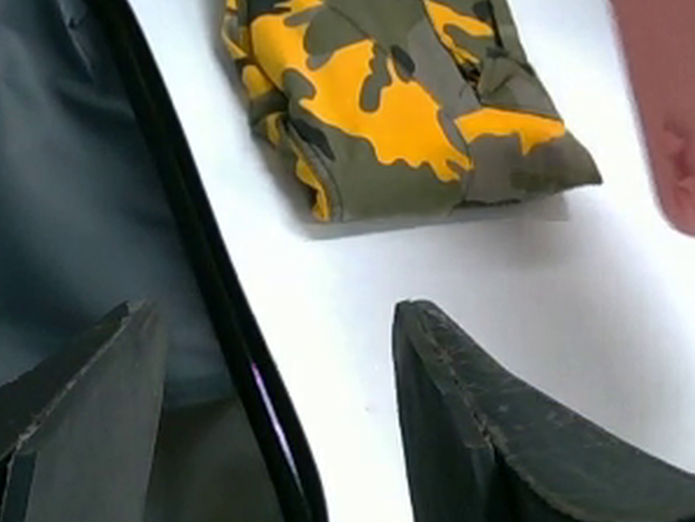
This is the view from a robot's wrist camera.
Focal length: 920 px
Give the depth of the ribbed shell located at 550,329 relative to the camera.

not in this picture

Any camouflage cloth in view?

yes

